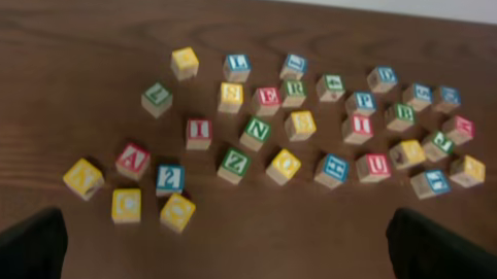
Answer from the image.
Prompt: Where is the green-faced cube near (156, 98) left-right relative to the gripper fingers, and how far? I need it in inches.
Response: Maybe 3.5 in to the left.

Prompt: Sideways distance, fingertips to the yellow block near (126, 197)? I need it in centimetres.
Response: Looks like 10.8 cm to the left.

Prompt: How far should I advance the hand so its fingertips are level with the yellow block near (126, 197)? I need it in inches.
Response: 8.5 in.

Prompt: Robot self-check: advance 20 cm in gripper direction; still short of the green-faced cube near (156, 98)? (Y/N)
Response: Y

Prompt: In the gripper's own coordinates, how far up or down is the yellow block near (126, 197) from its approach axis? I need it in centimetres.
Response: The gripper should go 17.8 cm down.

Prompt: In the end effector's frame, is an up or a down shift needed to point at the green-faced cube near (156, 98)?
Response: It's down.

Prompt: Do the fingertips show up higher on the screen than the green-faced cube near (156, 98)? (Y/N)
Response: N.

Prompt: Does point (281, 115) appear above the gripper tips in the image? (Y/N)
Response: Y.

